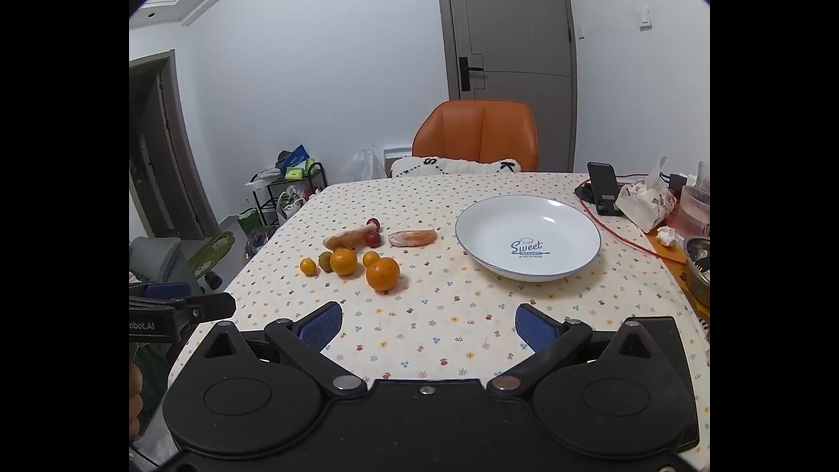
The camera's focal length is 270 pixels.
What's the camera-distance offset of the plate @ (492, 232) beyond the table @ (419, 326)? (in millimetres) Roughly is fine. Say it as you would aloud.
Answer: One hundred twenty-seven millimetres.
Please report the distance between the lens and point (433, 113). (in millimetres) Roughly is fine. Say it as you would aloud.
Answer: Nine hundred fifty-seven millimetres.
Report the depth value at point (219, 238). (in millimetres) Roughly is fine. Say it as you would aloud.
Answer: Two thousand one hundred four millimetres.
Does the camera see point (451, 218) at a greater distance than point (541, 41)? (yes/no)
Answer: No.
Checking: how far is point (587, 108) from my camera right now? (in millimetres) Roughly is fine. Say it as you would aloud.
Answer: One thousand three hundred forty-three millimetres.
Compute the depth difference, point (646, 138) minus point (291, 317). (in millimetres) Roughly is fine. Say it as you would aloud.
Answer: Five hundred twenty-three millimetres.
